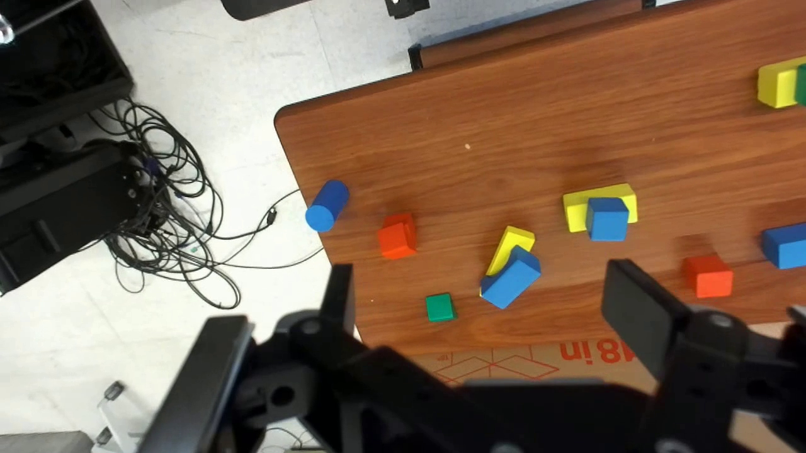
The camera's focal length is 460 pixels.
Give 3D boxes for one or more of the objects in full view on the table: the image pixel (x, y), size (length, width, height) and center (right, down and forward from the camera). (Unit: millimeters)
blue cylinder: [332, 198]; [32, 28, 64]; [-75, -26, 475] mm
red cube: [397, 237]; [35, 28, 52]; [-4, 7, 489] mm
yellow rectangular block: [512, 236]; [56, 32, 26]; [115, 24, 493] mm

